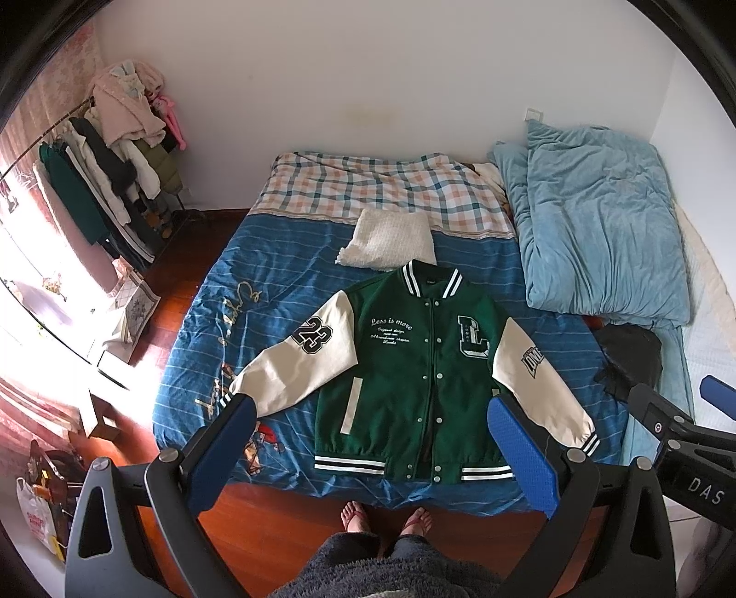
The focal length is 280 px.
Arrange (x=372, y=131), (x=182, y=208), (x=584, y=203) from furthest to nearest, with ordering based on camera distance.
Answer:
(x=182, y=208), (x=372, y=131), (x=584, y=203)

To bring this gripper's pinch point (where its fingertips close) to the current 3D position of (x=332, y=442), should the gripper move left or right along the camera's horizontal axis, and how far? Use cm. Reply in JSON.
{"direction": "left", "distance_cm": 7.9}

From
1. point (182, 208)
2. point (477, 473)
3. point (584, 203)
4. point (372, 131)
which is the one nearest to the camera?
point (477, 473)

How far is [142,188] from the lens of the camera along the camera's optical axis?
962 millimetres

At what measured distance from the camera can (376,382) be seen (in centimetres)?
65.8

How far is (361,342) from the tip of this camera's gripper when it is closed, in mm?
599

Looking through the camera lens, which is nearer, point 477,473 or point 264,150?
point 477,473

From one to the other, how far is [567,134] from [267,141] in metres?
1.463

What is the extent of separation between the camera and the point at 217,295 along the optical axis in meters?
0.815

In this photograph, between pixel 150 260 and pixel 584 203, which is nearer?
pixel 584 203

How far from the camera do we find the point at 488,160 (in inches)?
44.10

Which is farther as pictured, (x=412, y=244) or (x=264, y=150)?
(x=264, y=150)

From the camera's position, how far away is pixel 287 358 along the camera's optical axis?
69.8cm

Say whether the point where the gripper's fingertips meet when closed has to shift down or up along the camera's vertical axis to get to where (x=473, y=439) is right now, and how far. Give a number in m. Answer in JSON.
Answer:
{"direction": "down", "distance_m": 0.250}

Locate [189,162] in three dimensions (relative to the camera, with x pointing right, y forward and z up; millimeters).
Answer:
(-1124, 1335, 922)

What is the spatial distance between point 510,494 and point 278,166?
1531 mm

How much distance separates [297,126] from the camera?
114.2 cm

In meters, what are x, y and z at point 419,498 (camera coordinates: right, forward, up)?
(0.111, 0.503, -0.409)

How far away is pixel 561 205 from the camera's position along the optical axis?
0.790 m

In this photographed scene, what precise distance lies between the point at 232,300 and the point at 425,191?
2.734 feet

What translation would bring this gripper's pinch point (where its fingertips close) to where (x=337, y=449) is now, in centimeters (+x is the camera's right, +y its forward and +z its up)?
(-6.8, 43.7, -27.5)

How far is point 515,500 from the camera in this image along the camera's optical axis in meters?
0.477

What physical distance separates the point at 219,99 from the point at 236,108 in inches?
4.89

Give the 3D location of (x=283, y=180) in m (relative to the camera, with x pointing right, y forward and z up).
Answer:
(-0.380, 1.133, 0.576)

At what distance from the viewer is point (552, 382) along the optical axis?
625 millimetres

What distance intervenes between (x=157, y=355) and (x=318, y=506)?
1.088m

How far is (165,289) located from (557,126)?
2247mm
